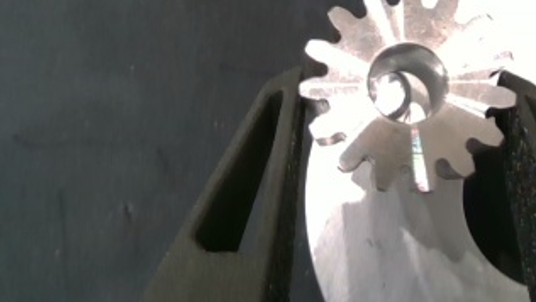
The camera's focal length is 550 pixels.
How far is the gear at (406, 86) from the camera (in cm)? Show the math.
Real span ≈ 3.6 cm
Edges: (397, 4), (419, 190)
Span in the image = √((419 − 397)² + (190 − 4)²) = 187 px
Depth = focal length × real span ÷ span in the image = 550 × 3.6 ÷ 187 = 10.6 cm
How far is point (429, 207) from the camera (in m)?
0.153
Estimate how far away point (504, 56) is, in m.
0.107
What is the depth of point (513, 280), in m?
0.153
